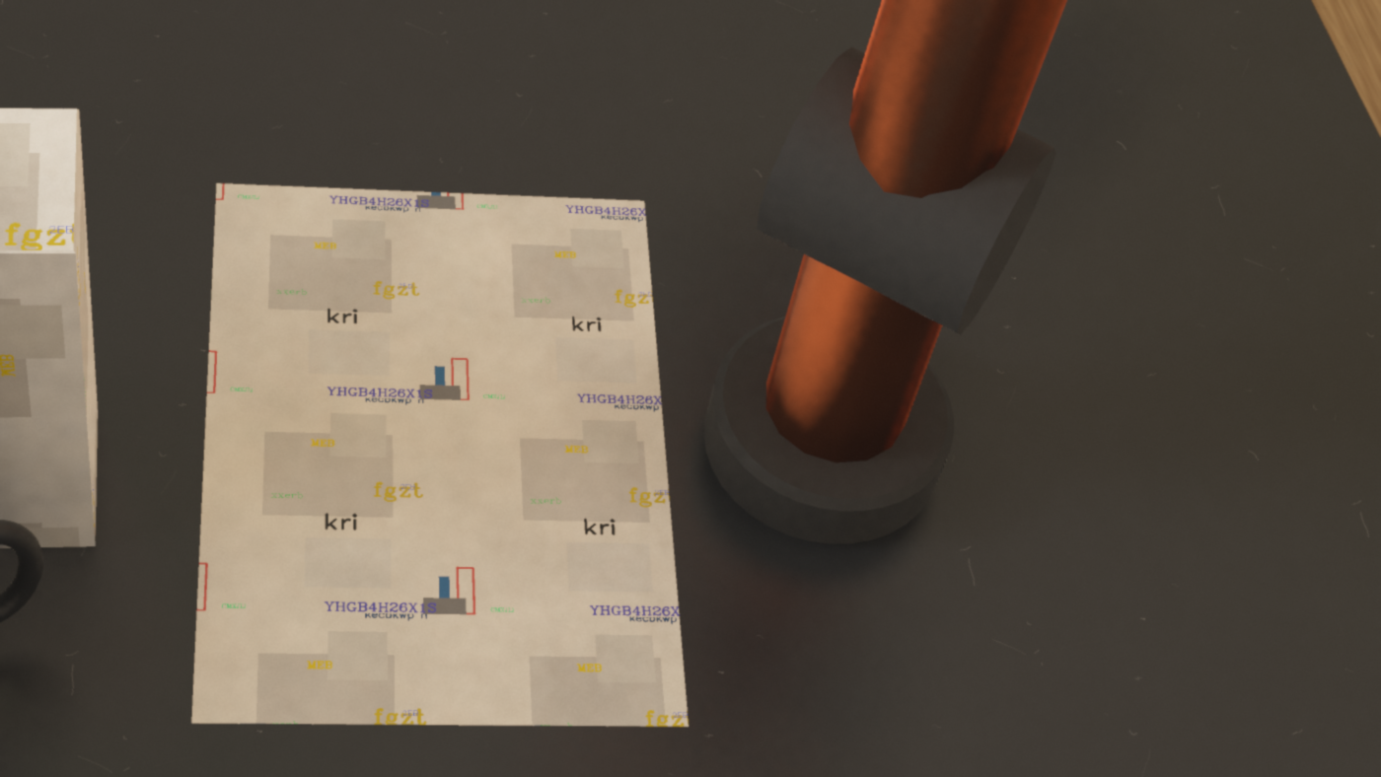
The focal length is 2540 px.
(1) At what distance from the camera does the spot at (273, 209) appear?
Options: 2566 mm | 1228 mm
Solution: 1228 mm
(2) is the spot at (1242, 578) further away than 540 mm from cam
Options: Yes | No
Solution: Yes
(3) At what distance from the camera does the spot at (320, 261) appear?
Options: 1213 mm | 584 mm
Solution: 1213 mm
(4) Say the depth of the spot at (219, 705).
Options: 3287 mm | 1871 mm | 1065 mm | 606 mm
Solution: 1065 mm
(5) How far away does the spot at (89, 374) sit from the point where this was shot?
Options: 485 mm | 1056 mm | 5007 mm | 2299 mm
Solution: 1056 mm
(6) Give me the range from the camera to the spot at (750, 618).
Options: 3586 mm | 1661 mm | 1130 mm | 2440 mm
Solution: 1130 mm
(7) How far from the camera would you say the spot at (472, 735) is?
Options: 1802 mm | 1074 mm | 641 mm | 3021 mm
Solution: 1074 mm
